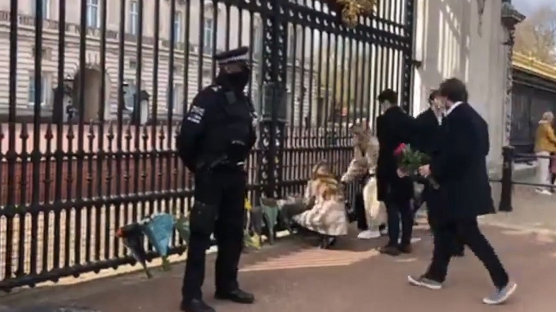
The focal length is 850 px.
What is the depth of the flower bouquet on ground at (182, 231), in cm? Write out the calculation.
Endpoints: (184, 216), (185, 244)
Real size ≈ 24.3 cm
Apparent size = √((185 − 184)² + (244 − 216)²) = 28 px
Distance = focal length × real size ÷ apparent size = 850 × 24.3 ÷ 28 = 737.7 cm
